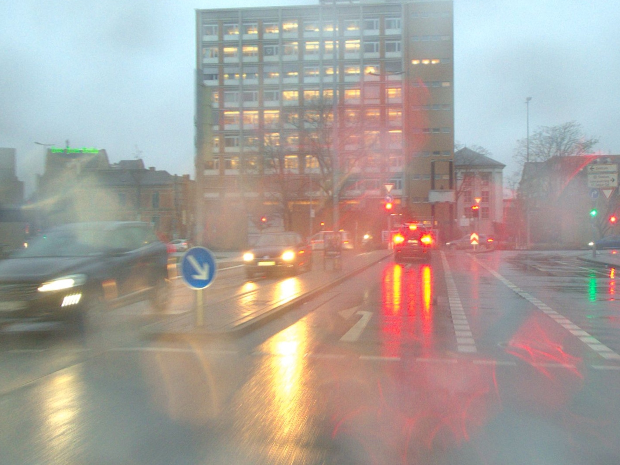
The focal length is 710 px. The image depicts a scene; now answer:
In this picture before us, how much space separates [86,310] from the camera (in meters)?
10.5

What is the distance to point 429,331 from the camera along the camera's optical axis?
165ft

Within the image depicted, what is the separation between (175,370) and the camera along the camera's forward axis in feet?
33.5

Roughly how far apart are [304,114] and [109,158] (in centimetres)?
281

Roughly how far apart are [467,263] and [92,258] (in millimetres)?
42282

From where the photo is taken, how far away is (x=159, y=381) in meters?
10.1

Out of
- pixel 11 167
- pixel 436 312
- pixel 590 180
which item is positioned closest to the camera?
pixel 590 180

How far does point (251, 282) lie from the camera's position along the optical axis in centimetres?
1044

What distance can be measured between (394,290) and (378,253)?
2833mm

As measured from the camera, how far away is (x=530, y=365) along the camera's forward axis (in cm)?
814

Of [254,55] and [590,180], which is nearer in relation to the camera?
[254,55]

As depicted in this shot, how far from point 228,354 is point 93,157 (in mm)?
3286

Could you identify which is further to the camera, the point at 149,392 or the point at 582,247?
the point at 582,247

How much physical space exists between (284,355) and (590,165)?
35.3 metres

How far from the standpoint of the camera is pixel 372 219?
5123cm

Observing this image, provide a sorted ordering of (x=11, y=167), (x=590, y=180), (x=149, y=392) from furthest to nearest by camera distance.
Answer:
(x=11, y=167)
(x=590, y=180)
(x=149, y=392)

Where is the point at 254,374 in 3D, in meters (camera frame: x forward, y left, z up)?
(10.30, 0.80, -1.96)

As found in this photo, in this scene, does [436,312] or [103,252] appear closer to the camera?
[103,252]

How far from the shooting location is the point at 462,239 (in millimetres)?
50005

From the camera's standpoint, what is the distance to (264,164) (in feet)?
34.5

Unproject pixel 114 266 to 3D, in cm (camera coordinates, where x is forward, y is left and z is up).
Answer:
(1029, 279, -46)

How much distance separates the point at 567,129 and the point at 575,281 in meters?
8.55

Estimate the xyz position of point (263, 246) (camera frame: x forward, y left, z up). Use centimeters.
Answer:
(1056, 68, -19)
